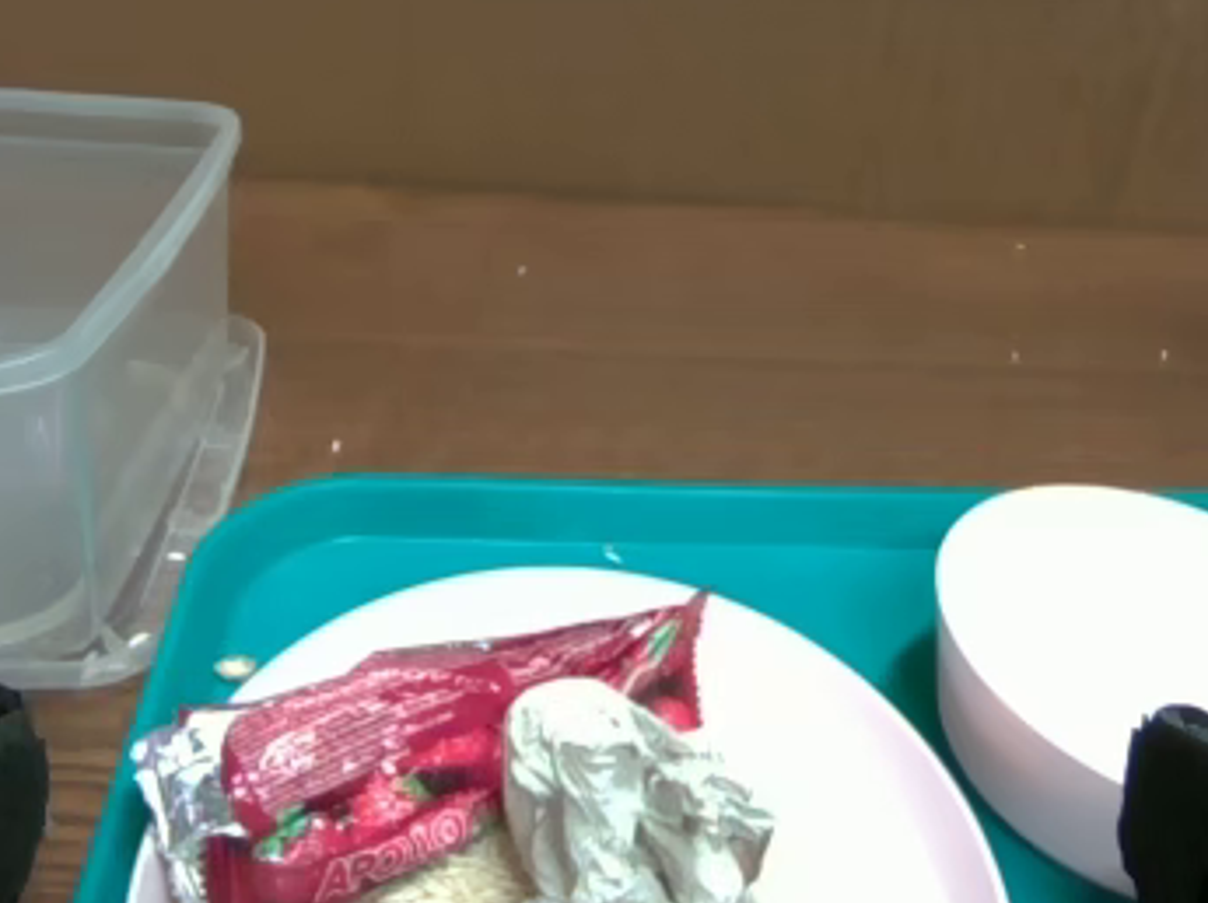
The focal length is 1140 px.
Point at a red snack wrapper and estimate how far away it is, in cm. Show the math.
Pixel: (362, 771)
Edge pixels: (205, 861), (676, 606)
Apparent size = sqrt((676 - 205)**2 + (861 - 606)**2) = 536 px
Actual size ~ 11.7 cm
Depth = focal length * actual size / apparent size = 1140 * 11.7 / 536 = 24.9 cm
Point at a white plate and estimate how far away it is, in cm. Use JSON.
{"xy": [884, 887], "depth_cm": 26.3}
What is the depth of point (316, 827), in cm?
22.4
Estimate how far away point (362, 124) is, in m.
0.593
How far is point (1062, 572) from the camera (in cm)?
33.5
